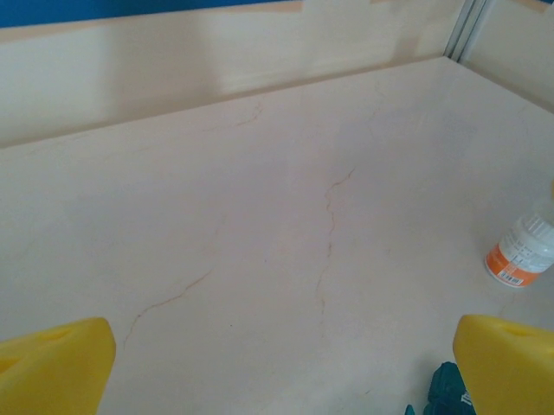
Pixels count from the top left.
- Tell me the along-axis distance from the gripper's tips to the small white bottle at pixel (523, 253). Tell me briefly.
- Close to 18.6 centimeters.
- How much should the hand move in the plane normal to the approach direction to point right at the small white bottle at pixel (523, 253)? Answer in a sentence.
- Move 21.7 centimeters to the right and 9.6 centimeters down.
